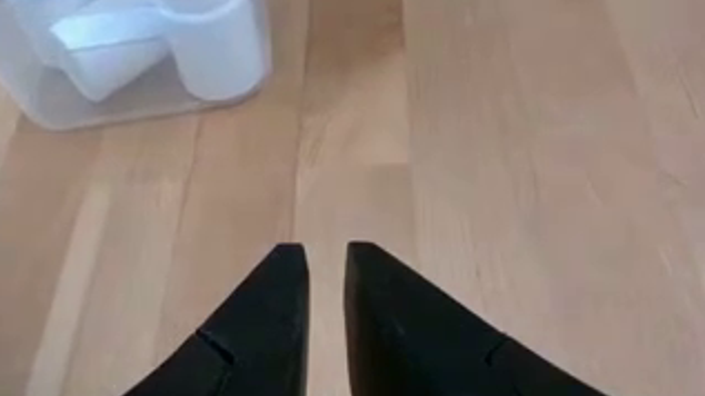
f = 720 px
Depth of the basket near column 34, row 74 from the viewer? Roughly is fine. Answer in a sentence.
The basket near column 34, row 74 appears at a camera distance of 0.30 metres.
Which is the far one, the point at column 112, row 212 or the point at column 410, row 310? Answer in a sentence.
Out of the point at column 112, row 212 and the point at column 410, row 310, the one further from the camera is the point at column 112, row 212.
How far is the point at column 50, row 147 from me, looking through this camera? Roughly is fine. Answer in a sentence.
The depth of the point at column 50, row 147 is 0.32 metres.
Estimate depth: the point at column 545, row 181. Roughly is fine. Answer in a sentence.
The picture puts the point at column 545, row 181 at a depth of 0.29 metres.
